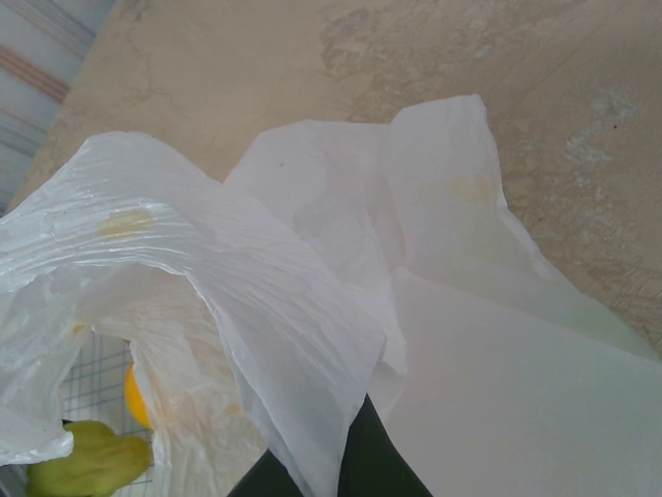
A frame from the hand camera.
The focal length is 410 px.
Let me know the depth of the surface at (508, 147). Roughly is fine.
12 in from the camera.

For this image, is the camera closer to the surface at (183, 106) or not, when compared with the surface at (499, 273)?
No

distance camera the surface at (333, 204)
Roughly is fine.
Somewhere near 14 in.

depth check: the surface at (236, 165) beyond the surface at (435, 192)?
Yes

